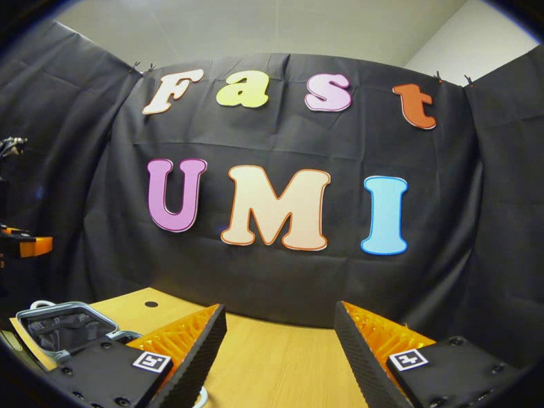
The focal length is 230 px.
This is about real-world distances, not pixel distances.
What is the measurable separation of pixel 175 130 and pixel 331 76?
30.38 inches

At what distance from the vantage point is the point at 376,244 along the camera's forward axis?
0.717m

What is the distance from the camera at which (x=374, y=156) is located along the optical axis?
76.3 centimetres

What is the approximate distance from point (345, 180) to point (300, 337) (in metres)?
0.666

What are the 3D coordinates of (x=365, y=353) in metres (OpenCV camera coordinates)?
(0.045, 0.083, 0.077)

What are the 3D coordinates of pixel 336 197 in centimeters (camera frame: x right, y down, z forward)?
(22.7, -2.7, 75.9)

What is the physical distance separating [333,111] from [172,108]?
2.449 feet

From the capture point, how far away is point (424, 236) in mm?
690

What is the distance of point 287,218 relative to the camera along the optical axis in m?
0.764

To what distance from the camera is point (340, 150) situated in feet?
2.568

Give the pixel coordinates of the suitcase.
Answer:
[65,328]

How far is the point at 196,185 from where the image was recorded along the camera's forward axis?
0.800m

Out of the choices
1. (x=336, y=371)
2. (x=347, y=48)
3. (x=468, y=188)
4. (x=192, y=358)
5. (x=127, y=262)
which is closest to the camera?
(x=192, y=358)

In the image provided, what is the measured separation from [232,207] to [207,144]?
0.313 metres

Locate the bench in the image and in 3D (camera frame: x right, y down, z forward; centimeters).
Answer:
[283,369], at (2.4, 52.6, 45.0)

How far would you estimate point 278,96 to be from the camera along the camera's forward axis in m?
0.853

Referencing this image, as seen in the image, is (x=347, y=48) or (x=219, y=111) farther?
(x=347, y=48)

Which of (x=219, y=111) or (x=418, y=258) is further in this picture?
(x=219, y=111)

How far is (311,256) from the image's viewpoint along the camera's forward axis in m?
0.739
